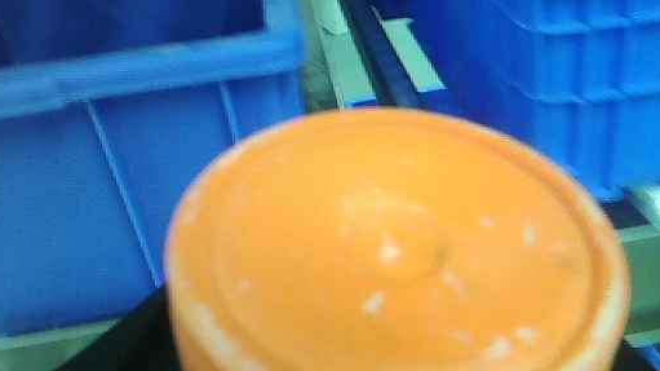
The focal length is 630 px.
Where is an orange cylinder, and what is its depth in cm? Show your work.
Position in the image: (399, 287)
Edge pixels: (168, 291), (628, 291)
Size in the image = 628 − 168 = 460 px
Physical size ≈ 5.6 cm
Distance = focal length × physical size / size in the image = 630 × 5.6 / 460 = 7.7 cm
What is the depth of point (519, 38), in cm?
40.3
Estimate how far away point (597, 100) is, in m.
0.402
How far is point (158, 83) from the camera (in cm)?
29.7
